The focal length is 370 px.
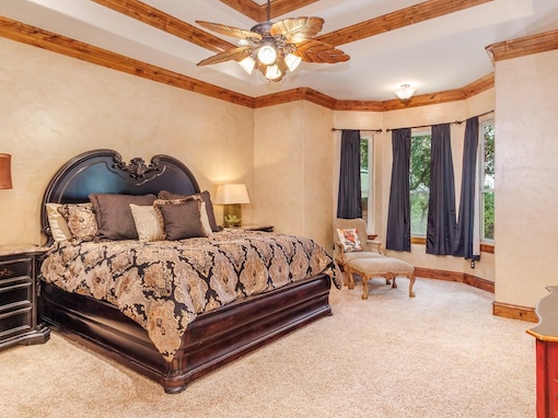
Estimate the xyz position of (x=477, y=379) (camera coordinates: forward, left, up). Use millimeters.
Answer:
(2549, -1369, -1169)

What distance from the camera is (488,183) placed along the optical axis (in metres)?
5.10

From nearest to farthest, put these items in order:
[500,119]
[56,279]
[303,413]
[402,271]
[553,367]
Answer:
[553,367], [303,413], [56,279], [500,119], [402,271]

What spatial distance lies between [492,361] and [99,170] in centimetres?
405

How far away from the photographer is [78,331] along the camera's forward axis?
3.18m

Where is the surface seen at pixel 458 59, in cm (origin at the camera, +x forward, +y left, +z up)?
(415, -207, 171)

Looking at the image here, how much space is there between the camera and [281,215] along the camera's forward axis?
5.56 m

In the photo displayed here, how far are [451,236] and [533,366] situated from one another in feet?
9.33

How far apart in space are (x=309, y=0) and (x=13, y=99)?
2931mm

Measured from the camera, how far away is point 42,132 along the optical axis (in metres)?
3.59

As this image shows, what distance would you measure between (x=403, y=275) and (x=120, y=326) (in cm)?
327

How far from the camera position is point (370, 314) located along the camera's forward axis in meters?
3.94

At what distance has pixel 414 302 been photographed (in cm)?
439

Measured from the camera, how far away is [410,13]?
3.58 m

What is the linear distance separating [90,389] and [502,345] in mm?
3193

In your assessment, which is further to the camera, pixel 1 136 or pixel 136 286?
pixel 1 136

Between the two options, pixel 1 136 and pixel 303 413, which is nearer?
pixel 303 413

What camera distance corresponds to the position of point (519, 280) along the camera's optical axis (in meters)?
3.76

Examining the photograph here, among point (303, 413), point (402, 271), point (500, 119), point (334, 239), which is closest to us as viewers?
point (303, 413)

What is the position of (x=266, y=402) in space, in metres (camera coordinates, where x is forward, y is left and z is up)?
(2.29, 0.08, -1.18)

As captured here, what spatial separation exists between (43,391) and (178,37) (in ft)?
11.5

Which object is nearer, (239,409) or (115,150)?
(239,409)

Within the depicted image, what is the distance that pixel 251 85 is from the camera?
5.17m
